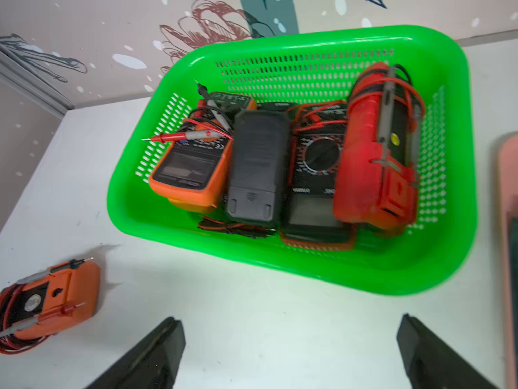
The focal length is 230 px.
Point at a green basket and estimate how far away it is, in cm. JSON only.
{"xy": [306, 68], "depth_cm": 30.9}
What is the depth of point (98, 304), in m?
0.332
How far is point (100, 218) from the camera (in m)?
0.394
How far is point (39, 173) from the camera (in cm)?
48.8
